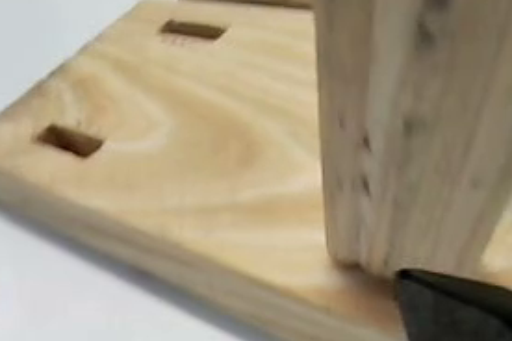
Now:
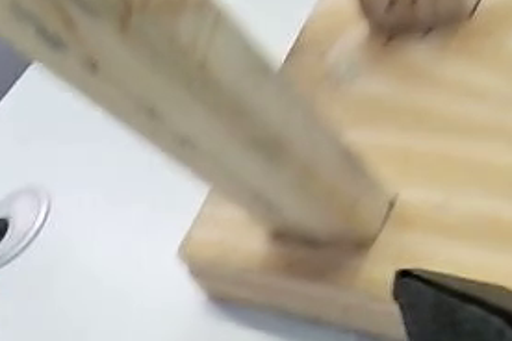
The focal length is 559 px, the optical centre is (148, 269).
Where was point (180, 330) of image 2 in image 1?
out of view
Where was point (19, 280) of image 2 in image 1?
out of view
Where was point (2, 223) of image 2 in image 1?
out of view
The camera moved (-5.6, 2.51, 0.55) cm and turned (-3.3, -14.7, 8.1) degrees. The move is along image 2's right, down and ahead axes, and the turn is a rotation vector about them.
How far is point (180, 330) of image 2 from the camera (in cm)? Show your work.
Match in image 1: out of view, so can't triangulate
Depth ≈ 22.6 cm
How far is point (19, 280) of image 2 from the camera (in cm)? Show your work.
Match in image 1: out of view, so can't triangulate
Depth ≈ 31.0 cm
